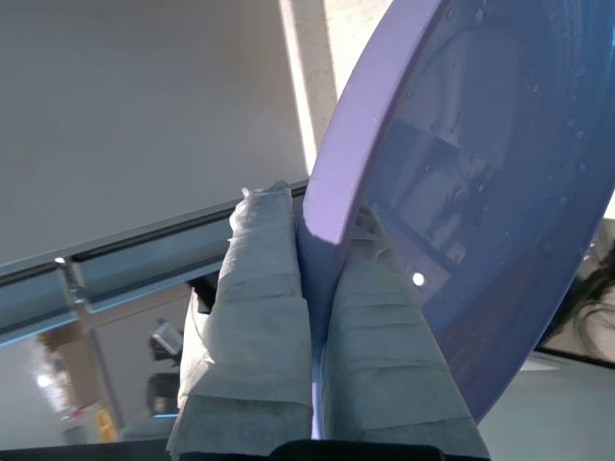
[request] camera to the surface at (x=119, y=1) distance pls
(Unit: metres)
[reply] About 0.486 metres.
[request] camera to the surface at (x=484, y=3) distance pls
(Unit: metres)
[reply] About 0.156 metres.
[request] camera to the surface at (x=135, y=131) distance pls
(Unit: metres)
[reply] About 0.523 metres.
